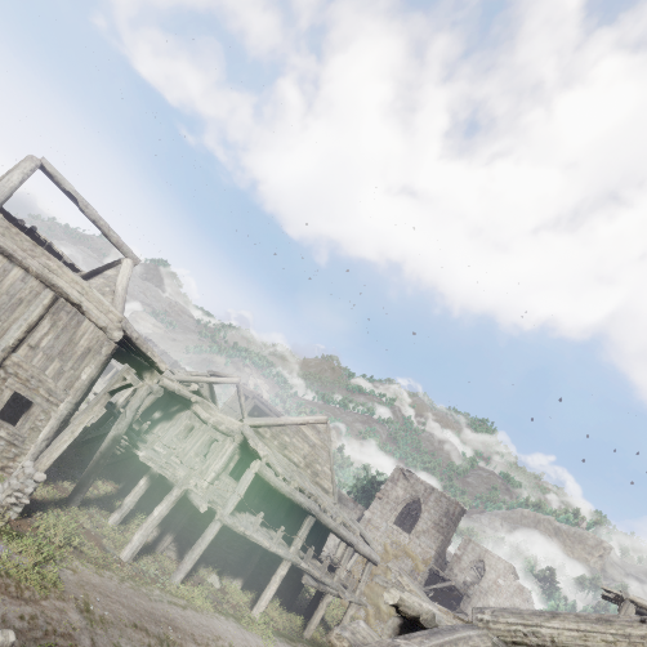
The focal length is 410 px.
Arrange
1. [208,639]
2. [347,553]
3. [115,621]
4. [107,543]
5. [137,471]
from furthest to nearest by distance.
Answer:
[347,553] > [137,471] > [107,543] > [208,639] > [115,621]

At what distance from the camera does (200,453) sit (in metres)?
18.2

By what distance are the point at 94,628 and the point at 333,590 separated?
46.7 ft

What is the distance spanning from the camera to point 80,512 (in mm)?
12985

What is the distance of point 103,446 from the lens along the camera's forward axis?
1350cm

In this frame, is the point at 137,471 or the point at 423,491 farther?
the point at 423,491

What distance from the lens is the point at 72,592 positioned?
8.77m

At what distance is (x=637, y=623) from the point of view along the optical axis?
348 cm

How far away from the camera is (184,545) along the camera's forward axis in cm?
1624

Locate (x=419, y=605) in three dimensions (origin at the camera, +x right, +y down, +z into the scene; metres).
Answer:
(1.87, 5.59, 7.90)

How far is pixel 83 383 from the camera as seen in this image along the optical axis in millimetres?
12725

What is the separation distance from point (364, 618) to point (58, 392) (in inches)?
1087

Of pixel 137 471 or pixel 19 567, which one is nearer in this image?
pixel 19 567

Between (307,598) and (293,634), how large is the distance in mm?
9706

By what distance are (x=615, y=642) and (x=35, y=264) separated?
14169 millimetres

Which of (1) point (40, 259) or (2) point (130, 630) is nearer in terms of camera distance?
(2) point (130, 630)

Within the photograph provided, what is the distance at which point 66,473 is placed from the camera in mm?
15605

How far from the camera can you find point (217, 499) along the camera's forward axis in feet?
54.7

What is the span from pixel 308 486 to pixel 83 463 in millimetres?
10468

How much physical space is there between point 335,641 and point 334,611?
30261 millimetres

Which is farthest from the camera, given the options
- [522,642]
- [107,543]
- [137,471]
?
[137,471]

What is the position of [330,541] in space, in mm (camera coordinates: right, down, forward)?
(501, 18786, 34056)

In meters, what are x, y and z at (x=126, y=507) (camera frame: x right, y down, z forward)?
(-7.34, 6.89, 14.47)
